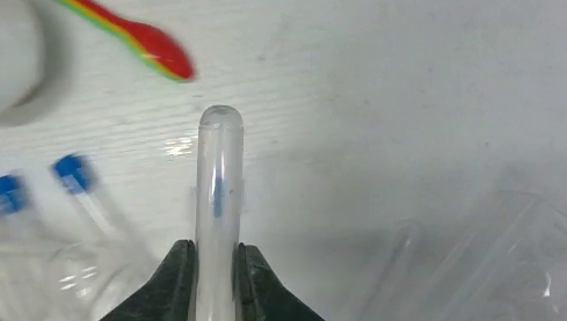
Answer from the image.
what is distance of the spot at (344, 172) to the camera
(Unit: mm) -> 233 mm
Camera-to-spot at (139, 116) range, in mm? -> 235 mm
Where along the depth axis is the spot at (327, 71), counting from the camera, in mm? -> 234 mm
